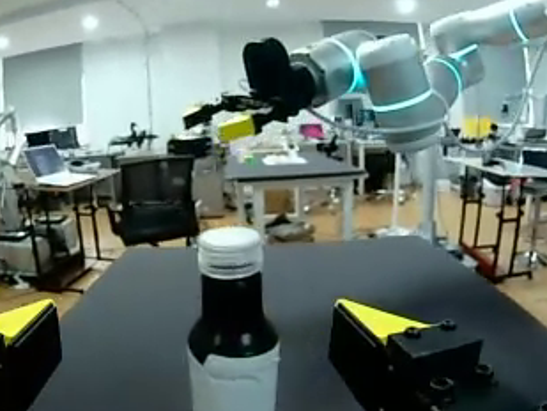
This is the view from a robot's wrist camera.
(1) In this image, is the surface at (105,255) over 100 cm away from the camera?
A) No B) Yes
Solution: B) Yes
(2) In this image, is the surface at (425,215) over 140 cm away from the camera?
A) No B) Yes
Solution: B) Yes
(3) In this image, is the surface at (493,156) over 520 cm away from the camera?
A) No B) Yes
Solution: A) No
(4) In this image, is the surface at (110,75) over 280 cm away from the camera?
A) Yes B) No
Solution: A) Yes
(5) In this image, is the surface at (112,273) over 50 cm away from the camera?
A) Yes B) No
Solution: A) Yes
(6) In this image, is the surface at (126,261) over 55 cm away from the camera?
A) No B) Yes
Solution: B) Yes
